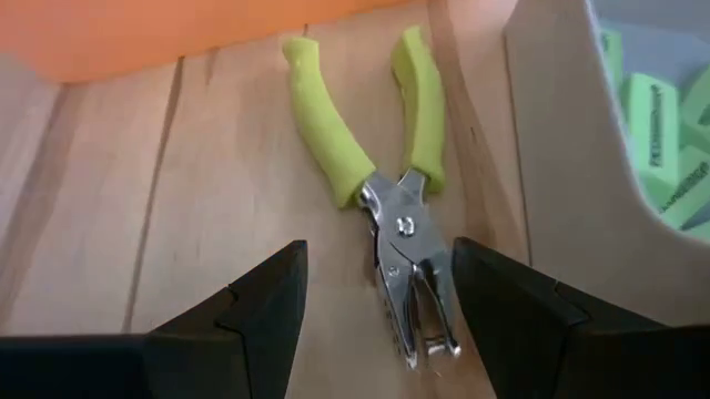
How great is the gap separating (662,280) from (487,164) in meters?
0.08

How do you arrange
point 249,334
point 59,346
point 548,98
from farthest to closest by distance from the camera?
point 548,98
point 249,334
point 59,346

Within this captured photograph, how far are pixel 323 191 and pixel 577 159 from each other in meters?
0.09

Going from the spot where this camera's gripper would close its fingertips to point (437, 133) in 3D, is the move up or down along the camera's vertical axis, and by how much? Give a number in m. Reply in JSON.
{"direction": "up", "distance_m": 0.044}

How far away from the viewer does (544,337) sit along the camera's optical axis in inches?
2.62

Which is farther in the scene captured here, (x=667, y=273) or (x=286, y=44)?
(x=286, y=44)

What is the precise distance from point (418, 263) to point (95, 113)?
0.14 m

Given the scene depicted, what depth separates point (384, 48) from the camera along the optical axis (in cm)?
17.6

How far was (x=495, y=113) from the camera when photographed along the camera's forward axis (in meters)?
0.17

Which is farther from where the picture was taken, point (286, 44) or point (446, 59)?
point (446, 59)

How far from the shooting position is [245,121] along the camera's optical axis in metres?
0.15

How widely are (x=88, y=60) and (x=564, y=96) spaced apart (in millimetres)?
181

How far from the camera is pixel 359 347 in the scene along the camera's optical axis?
12.3cm

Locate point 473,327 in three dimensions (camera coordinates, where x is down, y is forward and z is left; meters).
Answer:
(0.034, 0.096, -0.031)

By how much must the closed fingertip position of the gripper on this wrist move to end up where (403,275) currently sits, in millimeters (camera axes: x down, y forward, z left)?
(8, 17, -6)

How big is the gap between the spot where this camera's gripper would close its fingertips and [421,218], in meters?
0.03

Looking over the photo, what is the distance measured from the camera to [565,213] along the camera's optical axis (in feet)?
0.40

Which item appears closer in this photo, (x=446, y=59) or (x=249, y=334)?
(x=249, y=334)

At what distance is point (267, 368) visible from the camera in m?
0.07

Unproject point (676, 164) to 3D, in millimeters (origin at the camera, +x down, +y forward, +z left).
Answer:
(-13, 140, -125)

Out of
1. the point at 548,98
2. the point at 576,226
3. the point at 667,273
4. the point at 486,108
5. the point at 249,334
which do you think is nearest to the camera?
the point at 249,334

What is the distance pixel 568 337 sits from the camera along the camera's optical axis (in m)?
0.06

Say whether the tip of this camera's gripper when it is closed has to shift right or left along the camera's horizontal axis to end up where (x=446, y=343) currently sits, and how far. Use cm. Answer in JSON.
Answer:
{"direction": "right", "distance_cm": 2.0}

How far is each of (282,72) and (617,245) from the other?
0.14 meters

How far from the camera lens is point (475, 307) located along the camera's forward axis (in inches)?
3.66

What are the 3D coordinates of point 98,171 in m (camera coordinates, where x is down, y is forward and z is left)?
(-0.010, 0.136, 0.097)
